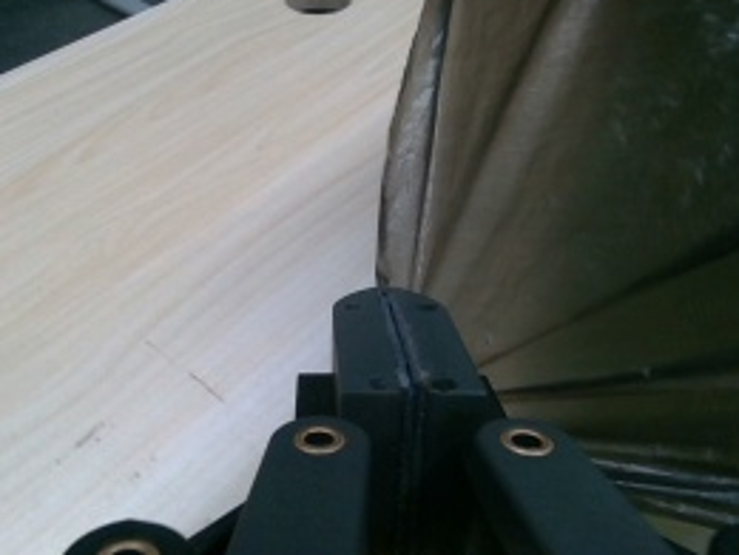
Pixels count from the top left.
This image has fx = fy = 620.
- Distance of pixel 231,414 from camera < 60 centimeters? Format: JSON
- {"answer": true}
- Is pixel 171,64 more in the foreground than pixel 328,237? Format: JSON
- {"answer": false}
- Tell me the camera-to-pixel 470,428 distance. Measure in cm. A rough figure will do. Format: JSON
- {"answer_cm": 8}
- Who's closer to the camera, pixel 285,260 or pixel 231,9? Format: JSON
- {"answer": "pixel 285,260"}
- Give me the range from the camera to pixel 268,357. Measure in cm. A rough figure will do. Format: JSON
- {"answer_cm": 25}
